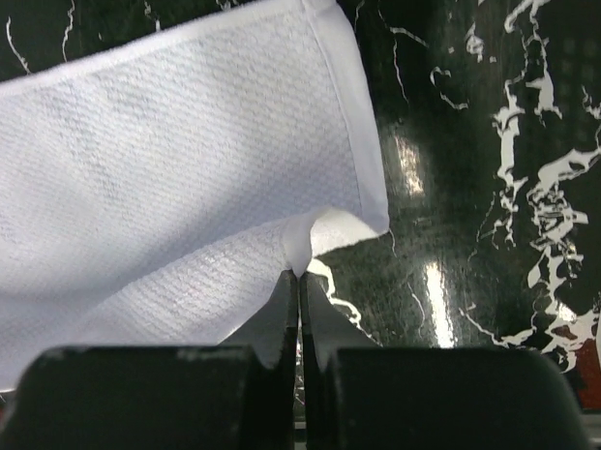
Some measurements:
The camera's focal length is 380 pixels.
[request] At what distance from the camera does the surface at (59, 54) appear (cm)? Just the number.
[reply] 18.3
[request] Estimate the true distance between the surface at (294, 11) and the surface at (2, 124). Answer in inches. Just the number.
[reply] 6.6
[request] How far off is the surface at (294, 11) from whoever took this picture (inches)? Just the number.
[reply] 6.1
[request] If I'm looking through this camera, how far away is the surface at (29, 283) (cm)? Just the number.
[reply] 24.2
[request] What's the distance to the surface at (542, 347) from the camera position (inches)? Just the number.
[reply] 9.7
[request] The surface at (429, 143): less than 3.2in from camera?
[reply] No.
